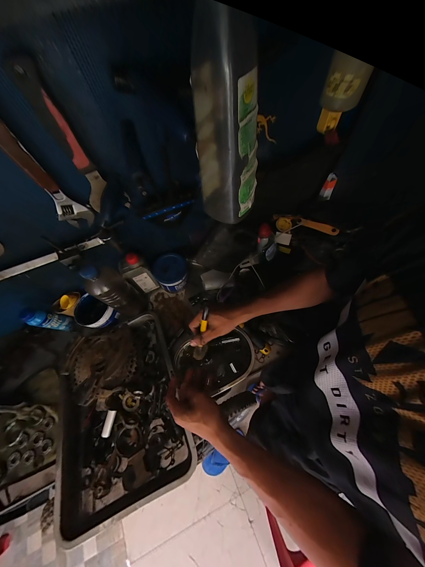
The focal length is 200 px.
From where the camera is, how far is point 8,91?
0.811ft

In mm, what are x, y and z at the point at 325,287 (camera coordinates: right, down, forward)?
(260, 7, 442)

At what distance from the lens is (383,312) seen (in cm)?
21.8

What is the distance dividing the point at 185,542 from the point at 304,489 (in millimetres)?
1248

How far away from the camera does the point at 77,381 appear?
1.822ft

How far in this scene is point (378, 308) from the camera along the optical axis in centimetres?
22.5

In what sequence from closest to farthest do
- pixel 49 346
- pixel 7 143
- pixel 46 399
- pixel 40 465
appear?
pixel 7 143
pixel 40 465
pixel 46 399
pixel 49 346

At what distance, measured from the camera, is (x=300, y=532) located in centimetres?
28.4

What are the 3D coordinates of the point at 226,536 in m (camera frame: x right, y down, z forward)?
(0.077, 1.243, 1.045)

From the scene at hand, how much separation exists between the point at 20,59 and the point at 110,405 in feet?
2.087

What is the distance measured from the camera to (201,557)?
1034mm

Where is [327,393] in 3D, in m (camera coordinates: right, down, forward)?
(0.188, 0.176, 0.324)

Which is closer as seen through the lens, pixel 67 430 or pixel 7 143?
pixel 7 143

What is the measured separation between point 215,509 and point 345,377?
132.0cm

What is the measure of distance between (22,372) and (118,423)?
1.204ft

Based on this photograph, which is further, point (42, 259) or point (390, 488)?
point (42, 259)

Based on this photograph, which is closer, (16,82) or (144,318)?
(16,82)

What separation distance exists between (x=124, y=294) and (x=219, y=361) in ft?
1.027

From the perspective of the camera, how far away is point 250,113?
150 millimetres

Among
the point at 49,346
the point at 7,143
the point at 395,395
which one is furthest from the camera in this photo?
the point at 49,346

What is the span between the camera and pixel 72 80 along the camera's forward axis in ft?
0.883

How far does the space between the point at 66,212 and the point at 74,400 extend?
1.552ft

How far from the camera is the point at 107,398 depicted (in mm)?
519
